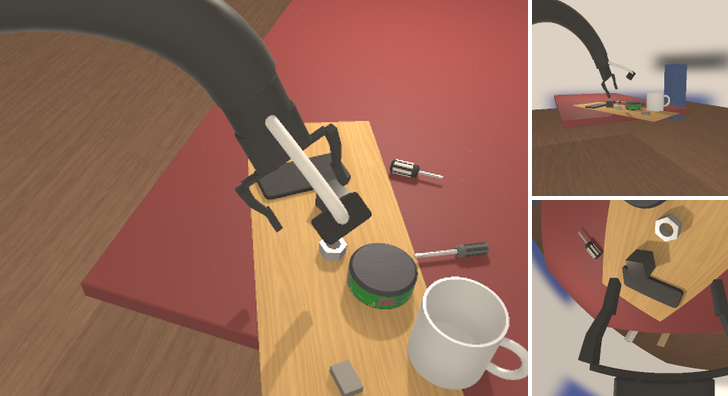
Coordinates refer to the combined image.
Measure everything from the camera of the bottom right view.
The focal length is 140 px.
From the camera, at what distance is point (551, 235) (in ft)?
1.469

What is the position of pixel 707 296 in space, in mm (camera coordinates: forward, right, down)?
(227, 142, 3)

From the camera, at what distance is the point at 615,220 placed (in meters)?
0.209

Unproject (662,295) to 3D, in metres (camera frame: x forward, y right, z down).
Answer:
(0.287, 0.069, -0.004)

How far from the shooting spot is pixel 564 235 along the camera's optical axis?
1.206 ft

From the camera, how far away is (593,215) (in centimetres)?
23.1

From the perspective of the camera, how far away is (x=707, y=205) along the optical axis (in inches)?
4.31

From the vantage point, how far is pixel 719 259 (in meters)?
0.155

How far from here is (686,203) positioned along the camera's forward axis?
0.122 m

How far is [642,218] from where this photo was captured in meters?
0.177

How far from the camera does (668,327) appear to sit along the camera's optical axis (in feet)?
1.413

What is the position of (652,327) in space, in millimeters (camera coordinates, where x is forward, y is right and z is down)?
(503, 80, 113)
